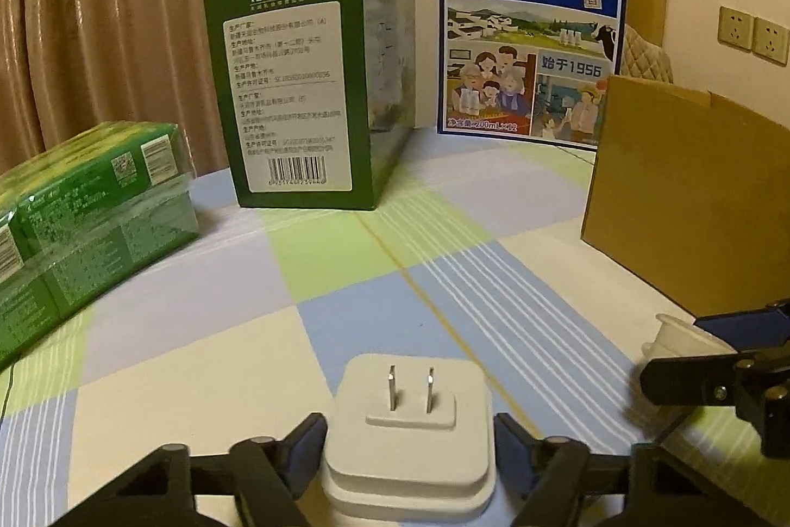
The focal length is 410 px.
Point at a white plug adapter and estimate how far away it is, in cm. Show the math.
Position in the image: (395, 458)
Endpoints: (327, 433), (493, 444)
Size in the image = √((493 − 327)² + (444 − 433)²) = 166 px
Actual size ≈ 5.4 cm
Depth = focal length × actual size ÷ size in the image = 410 × 5.4 ÷ 166 = 13.3 cm
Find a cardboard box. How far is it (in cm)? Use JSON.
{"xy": [719, 206], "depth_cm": 17.6}
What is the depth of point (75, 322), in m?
0.214
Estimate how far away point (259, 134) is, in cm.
27.9
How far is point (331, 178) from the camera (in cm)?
30.0
